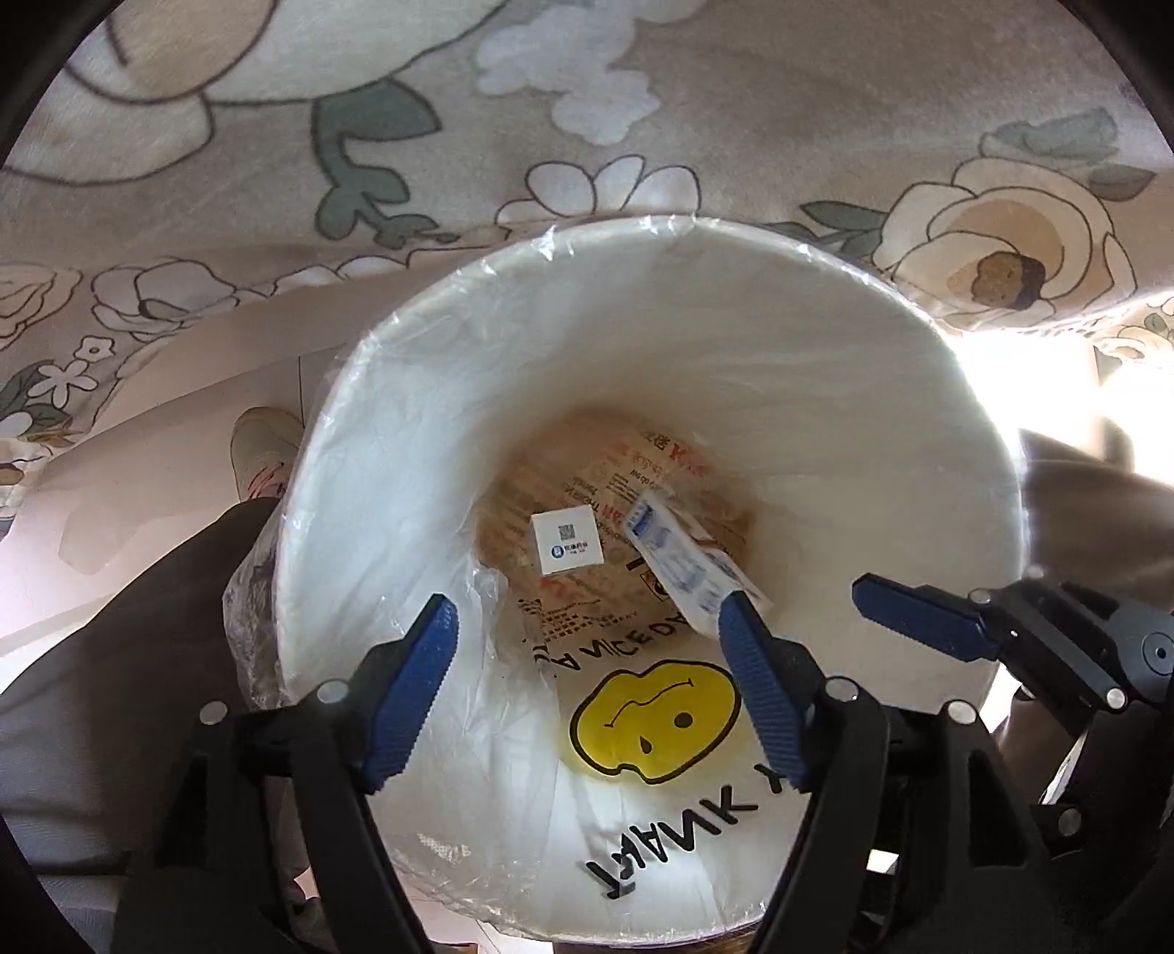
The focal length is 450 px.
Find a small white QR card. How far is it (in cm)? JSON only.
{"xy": [567, 541], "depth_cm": 30.2}
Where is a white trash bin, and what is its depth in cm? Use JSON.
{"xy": [734, 346], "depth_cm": 16.2}
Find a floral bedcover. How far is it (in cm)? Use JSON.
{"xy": [514, 111], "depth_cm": 4.7}
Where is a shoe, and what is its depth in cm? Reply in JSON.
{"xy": [265, 448], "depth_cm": 31.1}
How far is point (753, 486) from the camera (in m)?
0.303
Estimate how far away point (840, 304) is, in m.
0.107
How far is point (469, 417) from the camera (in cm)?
16.2
